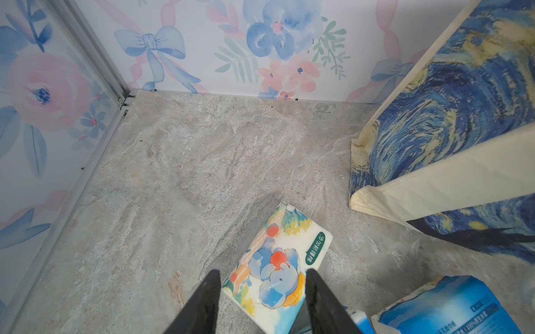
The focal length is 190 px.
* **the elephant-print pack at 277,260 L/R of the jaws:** right
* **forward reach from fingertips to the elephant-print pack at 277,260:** 10 centimetres
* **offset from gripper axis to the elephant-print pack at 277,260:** 2 centimetres to the right, then 12 centimetres down
